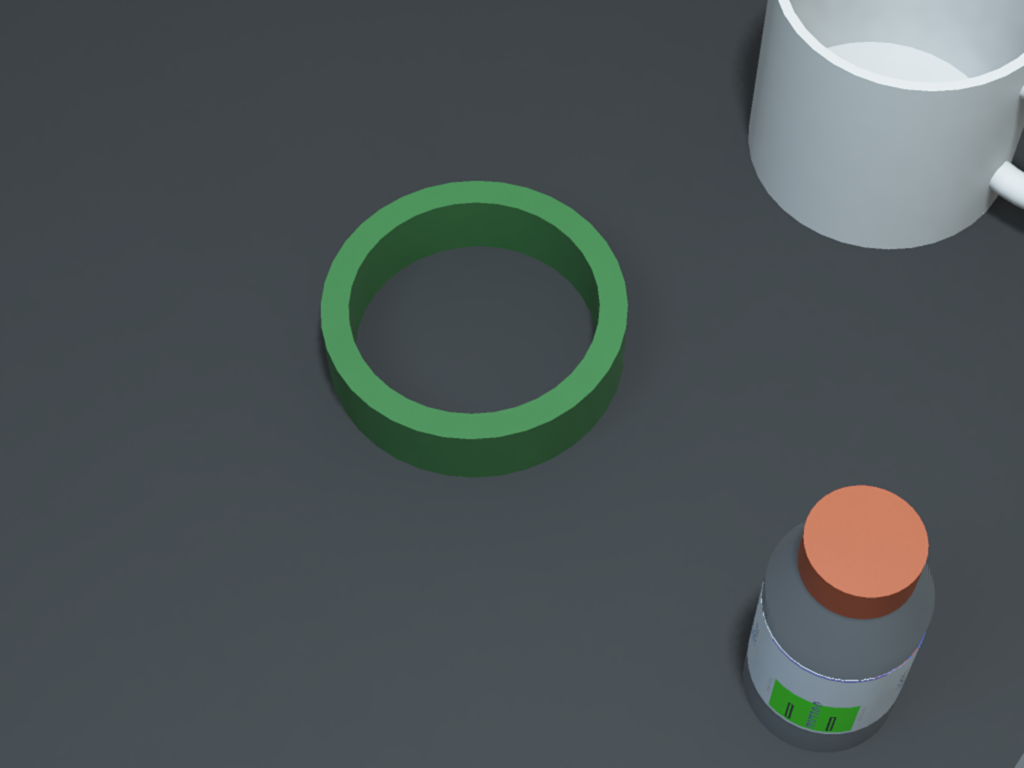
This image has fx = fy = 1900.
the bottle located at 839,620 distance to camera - 0.465 m.
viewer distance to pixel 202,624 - 0.548 m.
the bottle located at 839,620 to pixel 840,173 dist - 0.173 m.
